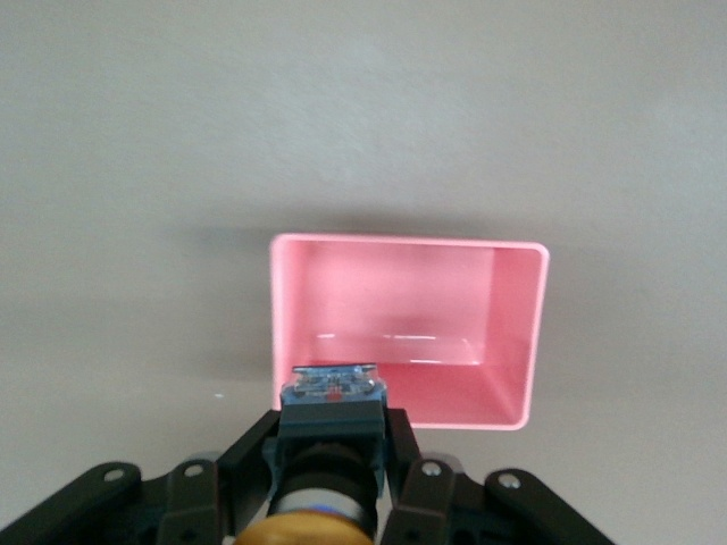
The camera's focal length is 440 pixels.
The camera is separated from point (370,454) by 13.3 cm.
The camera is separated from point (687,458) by 33.6 cm.
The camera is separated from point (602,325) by 31.3 cm.
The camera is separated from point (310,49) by 27.5 cm.
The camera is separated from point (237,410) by 32.7 cm.
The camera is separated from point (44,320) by 31.2 cm.
